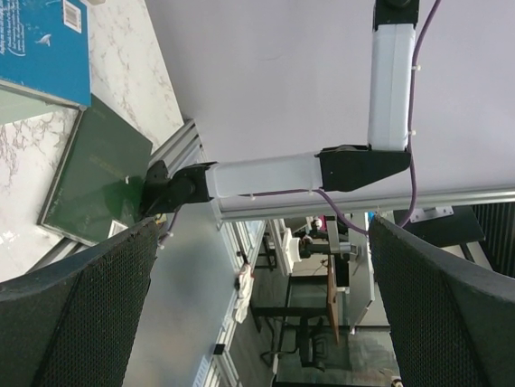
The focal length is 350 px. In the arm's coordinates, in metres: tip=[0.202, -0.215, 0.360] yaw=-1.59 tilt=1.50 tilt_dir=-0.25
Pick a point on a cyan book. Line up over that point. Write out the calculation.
Cyan book: at (28, 25)
Spot straight below the gripper: left of the picture
Gap right in the picture ≈ 0.059 m
Gap up in the picture ≈ 0.282 m
Picture right, in the arm's axes = (cos(yaw), sin(yaw)) = (cos(-1.59), sin(-1.59)) = (-0.019, -1.000)
Picture up, in the arm's axes = (-sin(yaw), cos(yaw)) = (1.000, -0.019)
Move = gap right × picture right + gap up × picture up = 0.059 × (-0.019, -1.000) + 0.282 × (1.000, -0.019) = (0.281, -0.064) m
Goal = tip + move = (0.202, -0.215) + (0.281, -0.064) = (0.483, -0.279) m
Length of the move = √(0.281² + (-0.064)²) = 0.288 m
Lined up before the move (within 0.02 m)? 0.288 ≥ 0.02, so no
